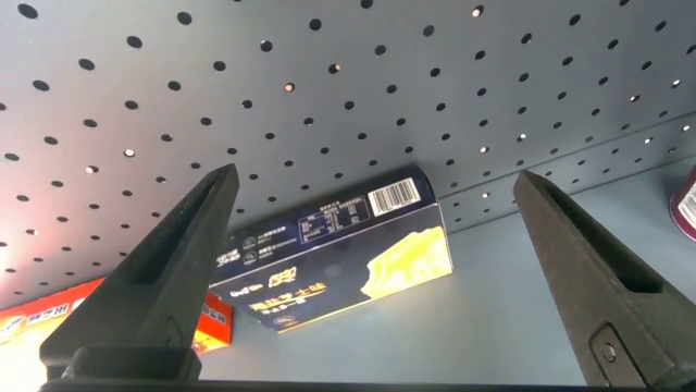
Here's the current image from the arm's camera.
more distant of the navy box near (353,246) / the orange box near (29,320): the orange box
physical length of the navy box near (353,246): 16 cm
